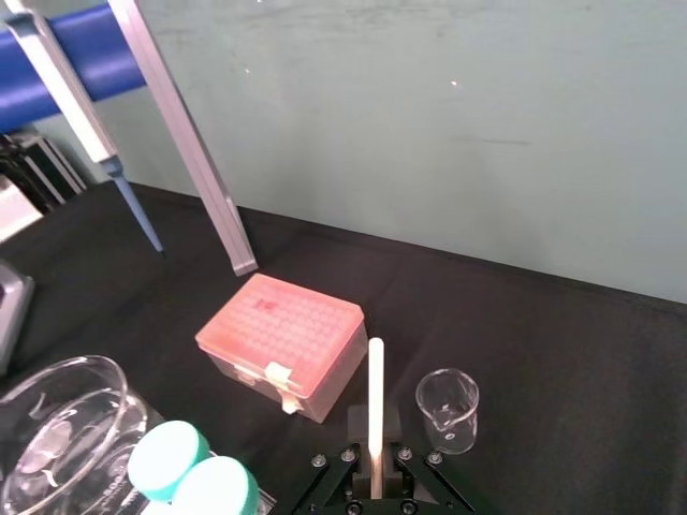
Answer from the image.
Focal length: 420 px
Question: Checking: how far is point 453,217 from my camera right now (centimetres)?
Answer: Close to 77.5 cm.

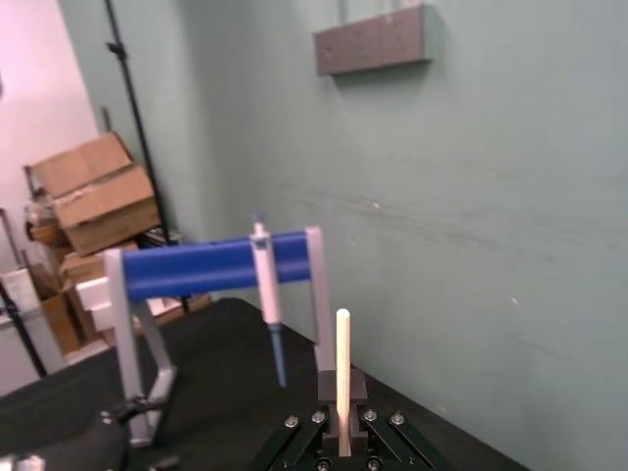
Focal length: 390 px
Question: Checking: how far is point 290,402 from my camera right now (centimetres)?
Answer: Close to 61.1 cm.

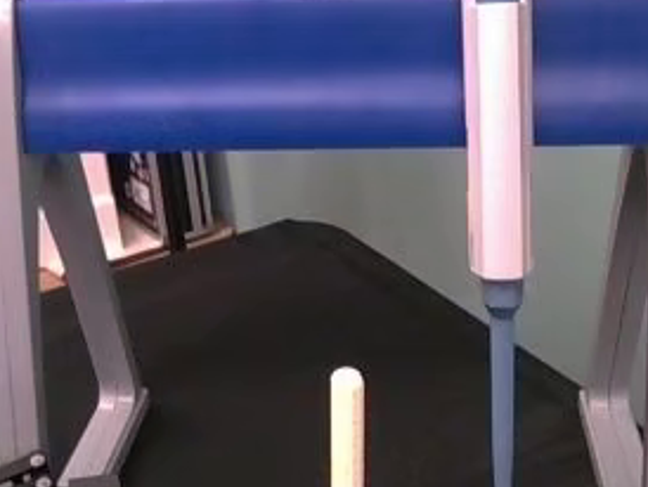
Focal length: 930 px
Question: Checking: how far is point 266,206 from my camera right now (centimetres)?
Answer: Close to 161.2 cm.

